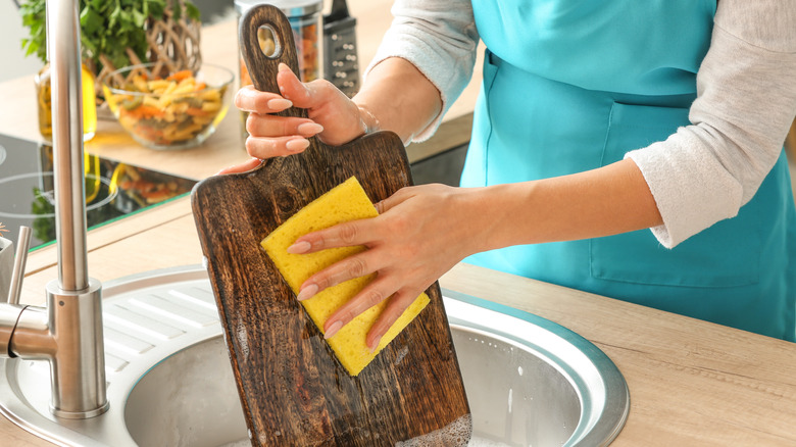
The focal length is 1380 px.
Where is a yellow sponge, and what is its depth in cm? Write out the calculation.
Position in the image: (340, 293)
Opposite edges: (311, 203), (366, 364)
Apparent size = sqrt((366 - 311)**2 + (364 - 203)**2) = 170 px
Physical size ~ 15.7 cm
Depth = focal length * physical size / apparent size = 1380 * 15.7 / 170 = 127.4 cm
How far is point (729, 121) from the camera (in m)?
1.362
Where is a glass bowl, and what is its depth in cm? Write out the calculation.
Position in the image: (168, 103)
Opposite edges: (105, 100), (229, 104)
Apparent size = sqrt((229 - 105)**2 + (104 - 100)**2) = 124 px
Physical size ~ 17.3 cm
Depth = focal length * physical size / apparent size = 1380 * 17.3 / 124 = 192.5 cm
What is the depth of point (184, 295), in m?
1.462
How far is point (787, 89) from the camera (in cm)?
134.7
